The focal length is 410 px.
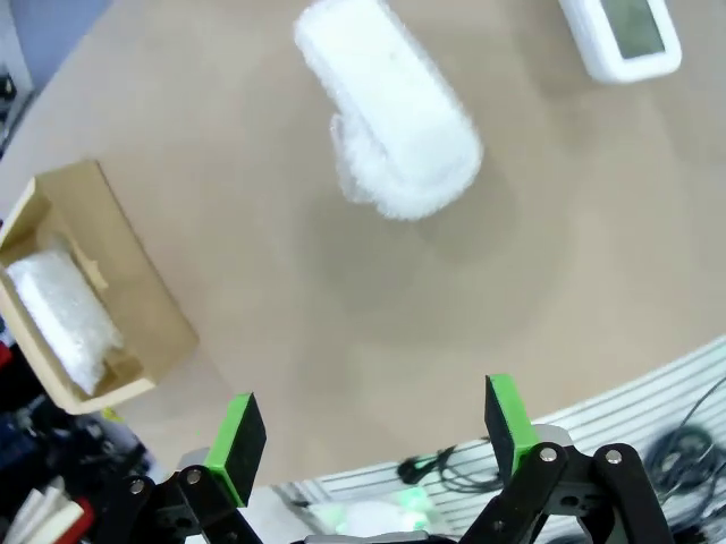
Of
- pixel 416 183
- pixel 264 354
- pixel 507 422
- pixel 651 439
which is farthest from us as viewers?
pixel 651 439

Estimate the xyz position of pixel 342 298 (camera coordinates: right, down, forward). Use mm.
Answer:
(-23, 18, 379)

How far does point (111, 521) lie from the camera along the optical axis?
7.4cm

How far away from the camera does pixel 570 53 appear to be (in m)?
0.258

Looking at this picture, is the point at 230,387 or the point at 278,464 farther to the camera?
the point at 278,464

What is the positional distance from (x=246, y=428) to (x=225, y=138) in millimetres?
289

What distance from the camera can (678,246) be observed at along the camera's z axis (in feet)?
0.966

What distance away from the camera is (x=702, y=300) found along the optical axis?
0.307m

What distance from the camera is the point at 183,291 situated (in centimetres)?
41.2

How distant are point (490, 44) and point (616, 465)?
29.4 centimetres

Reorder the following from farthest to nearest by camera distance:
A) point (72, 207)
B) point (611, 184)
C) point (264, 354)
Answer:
point (264, 354) > point (72, 207) > point (611, 184)

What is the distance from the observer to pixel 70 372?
39.1cm

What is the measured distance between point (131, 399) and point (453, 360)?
45.1 cm

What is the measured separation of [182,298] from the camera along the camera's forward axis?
416 millimetres

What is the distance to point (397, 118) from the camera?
0.231m

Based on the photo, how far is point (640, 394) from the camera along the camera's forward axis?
1.650 ft

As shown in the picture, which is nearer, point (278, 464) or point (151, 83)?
point (151, 83)

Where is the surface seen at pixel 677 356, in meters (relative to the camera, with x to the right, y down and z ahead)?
(0.321, 0.080, 0.335)

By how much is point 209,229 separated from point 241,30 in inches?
7.43

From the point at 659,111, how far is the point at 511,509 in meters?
0.331

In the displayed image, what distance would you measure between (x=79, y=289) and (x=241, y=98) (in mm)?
307

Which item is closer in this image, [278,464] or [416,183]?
[416,183]

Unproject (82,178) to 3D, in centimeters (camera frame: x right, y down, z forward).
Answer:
(-29.3, -10.4, 34.6)
